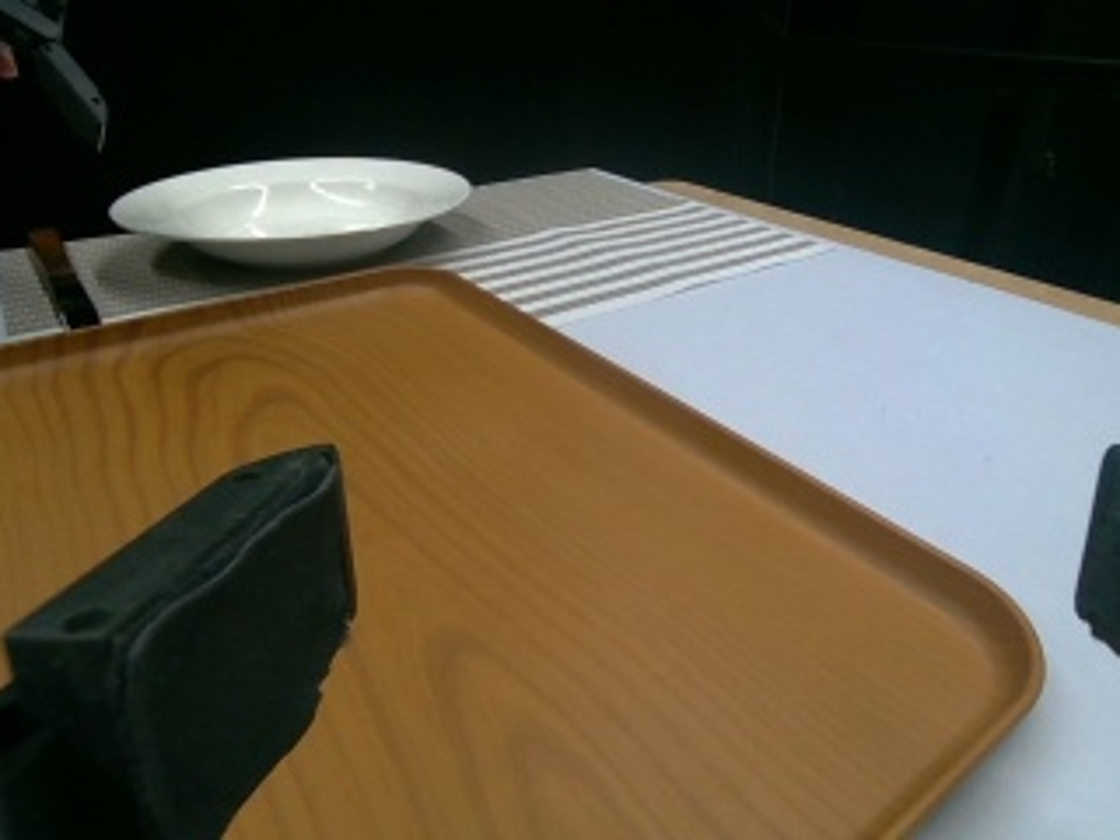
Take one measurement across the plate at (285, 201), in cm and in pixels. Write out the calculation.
Actual size ≈ 19.3 cm
Edge pixels: (110, 213), (449, 213)
Size in the image = 449 − 110 = 339 px
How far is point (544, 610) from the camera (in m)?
0.213
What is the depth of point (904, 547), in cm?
22.9
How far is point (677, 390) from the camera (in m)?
0.336
